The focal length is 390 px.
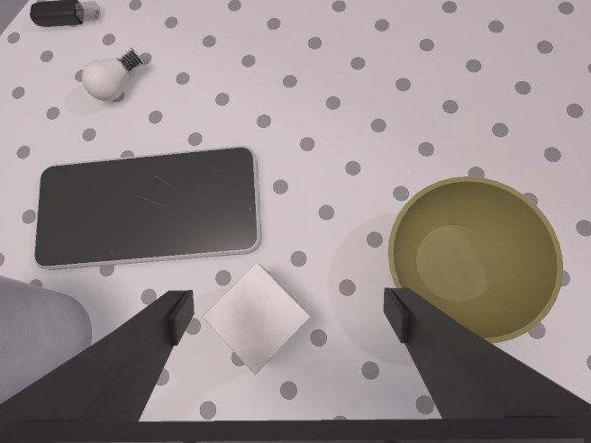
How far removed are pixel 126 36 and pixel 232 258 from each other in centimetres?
19.8

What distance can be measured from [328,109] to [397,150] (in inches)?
2.25

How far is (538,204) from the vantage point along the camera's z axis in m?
0.26

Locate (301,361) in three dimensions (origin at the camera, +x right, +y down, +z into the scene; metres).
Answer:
(0.003, 0.087, 0.242)

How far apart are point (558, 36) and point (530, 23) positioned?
0.068 ft

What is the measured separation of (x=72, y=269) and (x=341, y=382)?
194mm

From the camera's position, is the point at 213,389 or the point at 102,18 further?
the point at 102,18

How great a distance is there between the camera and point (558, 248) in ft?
0.71

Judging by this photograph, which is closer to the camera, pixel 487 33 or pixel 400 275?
pixel 400 275

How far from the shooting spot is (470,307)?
0.778 feet

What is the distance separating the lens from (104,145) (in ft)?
0.93

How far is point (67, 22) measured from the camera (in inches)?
11.85

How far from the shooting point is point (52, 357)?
0.21m

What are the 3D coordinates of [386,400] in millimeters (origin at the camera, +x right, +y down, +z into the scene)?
(55, 107, 235)

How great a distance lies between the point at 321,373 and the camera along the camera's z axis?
24.0 cm

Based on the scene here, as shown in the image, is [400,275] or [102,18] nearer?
[400,275]

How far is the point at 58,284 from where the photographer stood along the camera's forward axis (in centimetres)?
26.1
